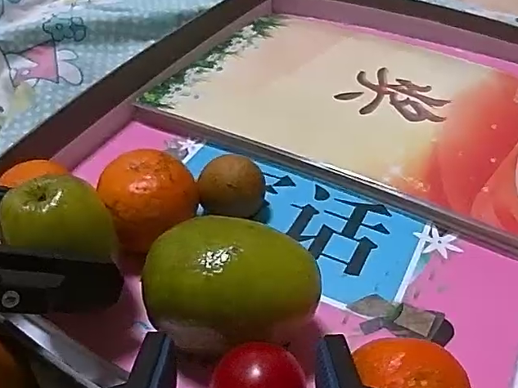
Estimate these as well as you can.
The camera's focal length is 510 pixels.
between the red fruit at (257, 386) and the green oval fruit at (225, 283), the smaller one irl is the red fruit.
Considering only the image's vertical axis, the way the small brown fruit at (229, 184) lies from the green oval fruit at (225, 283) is up.
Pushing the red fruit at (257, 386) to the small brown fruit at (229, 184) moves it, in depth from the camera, farther
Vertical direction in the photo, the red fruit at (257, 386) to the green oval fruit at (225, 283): up.
